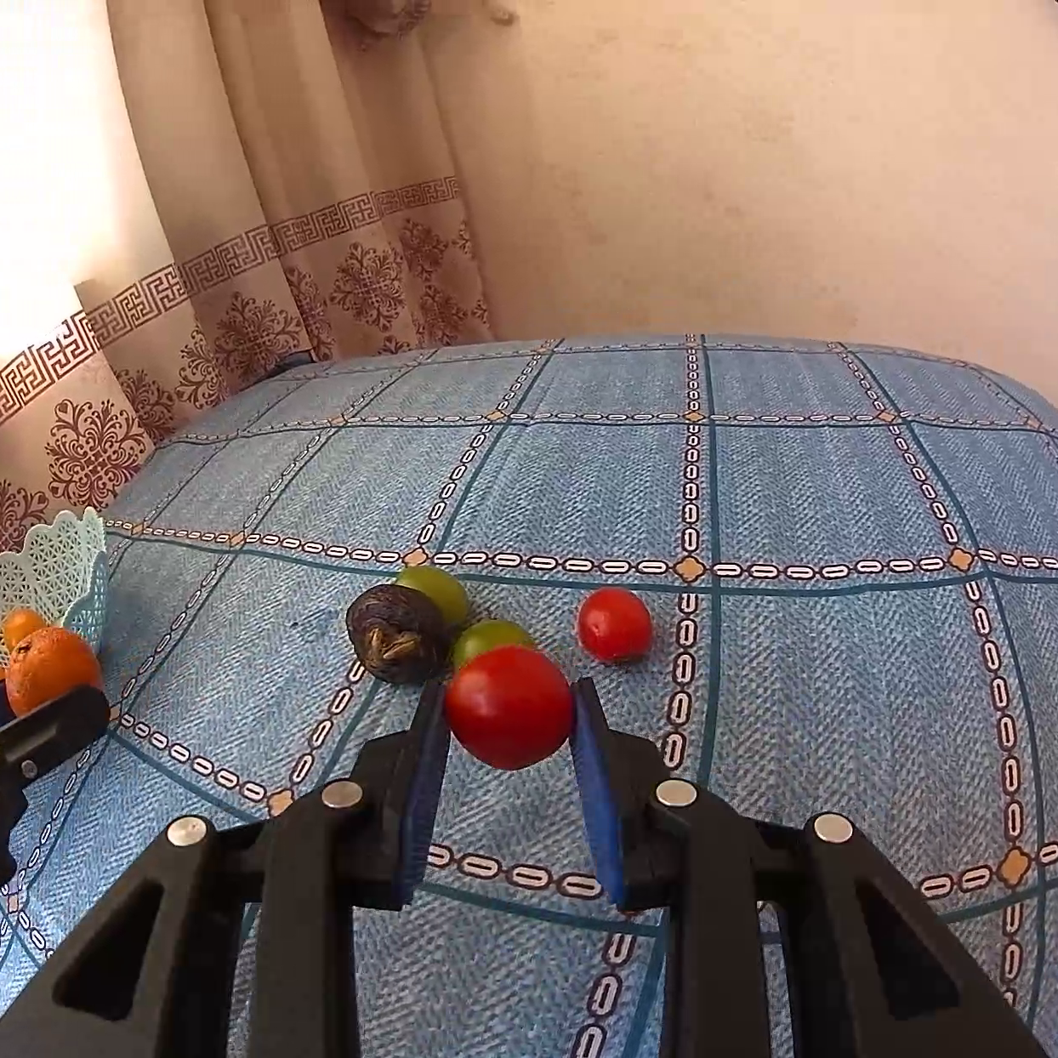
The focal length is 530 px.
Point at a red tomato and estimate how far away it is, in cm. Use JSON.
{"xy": [509, 704], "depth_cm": 10.8}
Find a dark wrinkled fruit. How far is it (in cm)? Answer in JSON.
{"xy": [396, 634], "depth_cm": 17.8}
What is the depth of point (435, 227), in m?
0.875
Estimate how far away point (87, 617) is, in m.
0.198
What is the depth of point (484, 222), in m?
0.899
